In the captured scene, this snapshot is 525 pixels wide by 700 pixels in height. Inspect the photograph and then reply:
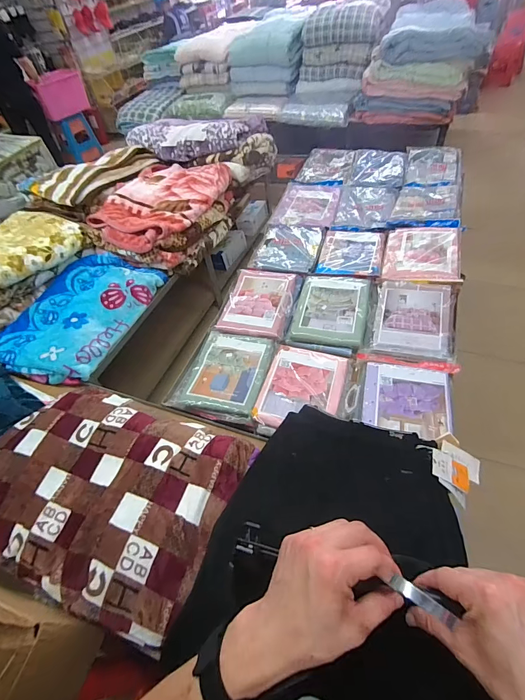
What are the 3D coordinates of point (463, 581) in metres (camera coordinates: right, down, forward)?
(0.159, 0.183, 0.279)

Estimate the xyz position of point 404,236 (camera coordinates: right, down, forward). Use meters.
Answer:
(0.647, -0.517, 1.606)

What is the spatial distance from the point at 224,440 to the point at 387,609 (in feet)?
2.368

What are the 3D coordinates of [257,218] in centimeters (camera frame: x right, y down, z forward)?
(-3.3, -91.8, 245.2)

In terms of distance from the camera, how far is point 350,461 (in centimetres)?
92.3

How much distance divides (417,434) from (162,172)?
1.745m

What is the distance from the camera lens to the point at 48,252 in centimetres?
156.4

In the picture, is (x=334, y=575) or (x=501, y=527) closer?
(x=334, y=575)

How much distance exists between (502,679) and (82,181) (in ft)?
7.116

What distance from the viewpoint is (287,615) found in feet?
0.893

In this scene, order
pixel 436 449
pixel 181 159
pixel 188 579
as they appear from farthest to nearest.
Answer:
pixel 181 159 → pixel 436 449 → pixel 188 579

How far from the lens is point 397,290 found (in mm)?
1378

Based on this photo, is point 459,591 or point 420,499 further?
point 420,499

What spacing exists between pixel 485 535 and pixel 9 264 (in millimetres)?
2248

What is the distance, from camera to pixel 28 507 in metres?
0.946

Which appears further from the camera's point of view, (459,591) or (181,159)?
(181,159)

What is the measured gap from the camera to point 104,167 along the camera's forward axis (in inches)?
72.71

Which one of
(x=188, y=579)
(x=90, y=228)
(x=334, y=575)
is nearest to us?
(x=334, y=575)

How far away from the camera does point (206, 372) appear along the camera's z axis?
1.257m

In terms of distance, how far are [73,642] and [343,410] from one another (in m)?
0.875

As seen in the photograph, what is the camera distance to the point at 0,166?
2.125 metres

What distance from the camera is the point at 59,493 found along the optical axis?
0.956 m

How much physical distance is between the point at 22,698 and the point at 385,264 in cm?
165.8
